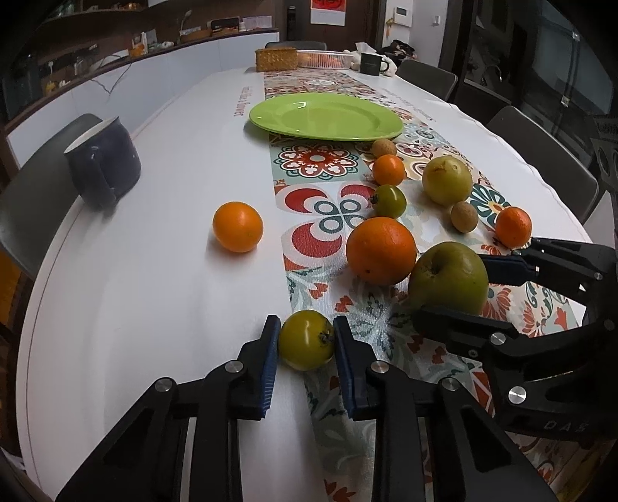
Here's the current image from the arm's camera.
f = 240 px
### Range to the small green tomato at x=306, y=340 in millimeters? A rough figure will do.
Approximately 96 mm.

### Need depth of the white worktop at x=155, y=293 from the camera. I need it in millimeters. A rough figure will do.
Approximately 138 mm.

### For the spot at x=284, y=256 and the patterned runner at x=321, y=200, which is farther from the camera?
The patterned runner at x=321, y=200.

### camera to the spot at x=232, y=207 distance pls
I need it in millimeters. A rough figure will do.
Approximately 144 mm.

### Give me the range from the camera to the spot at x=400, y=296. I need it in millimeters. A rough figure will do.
Approximately 142 mm.

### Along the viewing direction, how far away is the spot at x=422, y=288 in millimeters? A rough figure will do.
Approximately 112 mm.

